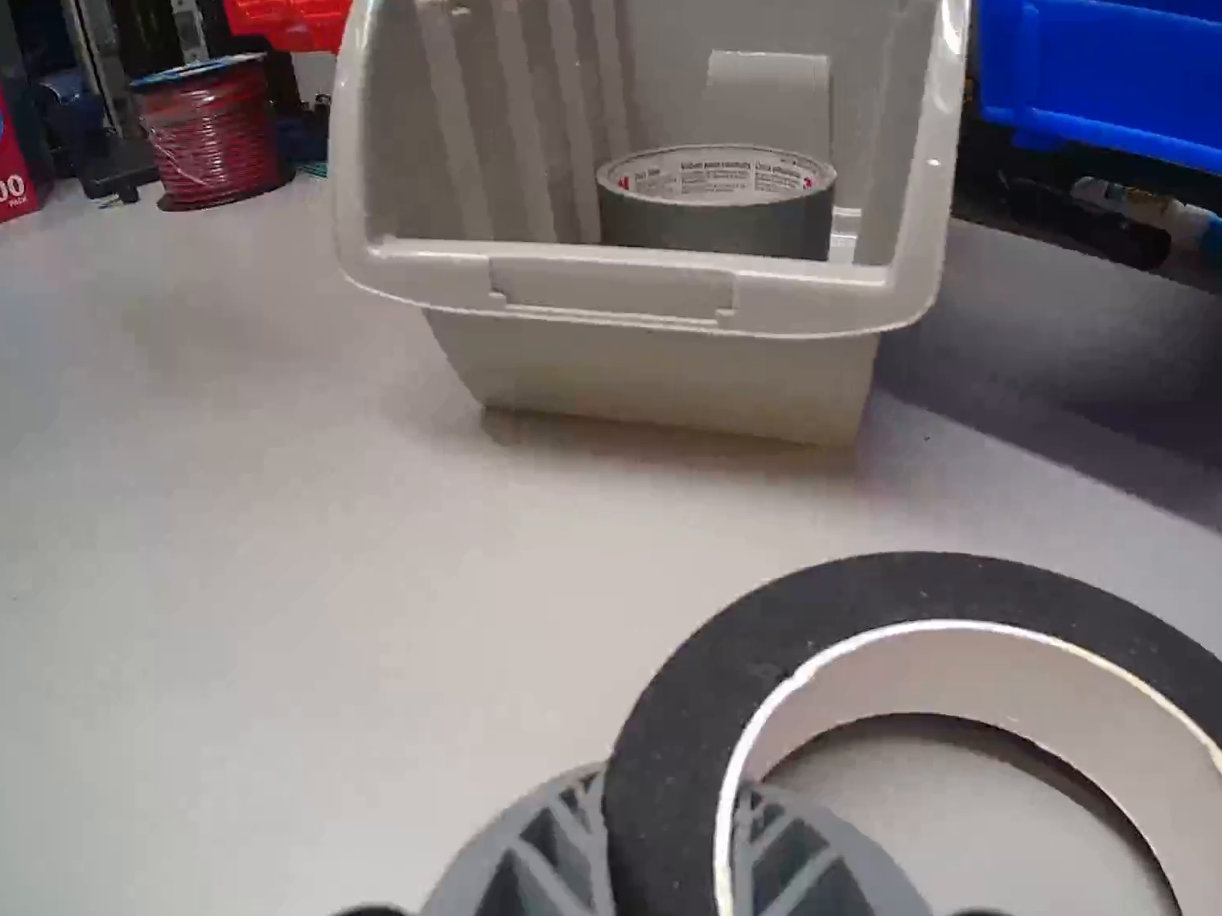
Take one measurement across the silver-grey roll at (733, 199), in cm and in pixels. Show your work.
Physical size ~ 8.3 cm
Endpoints: (596, 190), (831, 206)
Size in pixels = sqrt((831 - 596)**2 + (206 - 190)**2) = 236 px
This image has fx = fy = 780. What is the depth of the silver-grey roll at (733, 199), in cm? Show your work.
Depth = focal length * physical size / size in pixels = 780 * 8.3 / 236 = 27.4 cm
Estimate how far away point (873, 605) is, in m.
0.128
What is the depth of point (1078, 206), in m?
0.369
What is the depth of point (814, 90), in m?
0.321
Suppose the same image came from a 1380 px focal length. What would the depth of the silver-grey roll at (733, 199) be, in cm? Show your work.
Depth = focal length * physical size / size in pixels = 1380 * 8.3 / 236 = 48.5 cm
